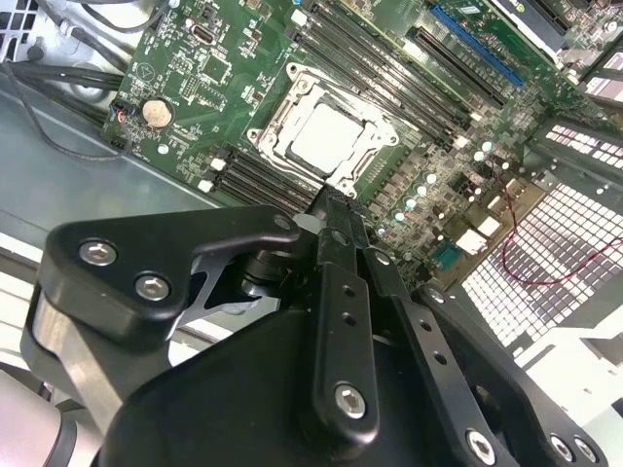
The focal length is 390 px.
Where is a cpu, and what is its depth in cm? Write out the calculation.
Location: (325, 135)
Edge pixels: (311, 163), (342, 114)
Size in the image = sqrt((342 - 311)**2 + (163 - 114)**2) = 58 px
Physical size ~ 4.4 cm
Distance = focal length * physical size / size in the image = 390 * 4.4 / 58 = 29.6 cm
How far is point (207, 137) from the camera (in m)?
0.296
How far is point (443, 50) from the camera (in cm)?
27.1
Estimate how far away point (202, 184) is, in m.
0.295
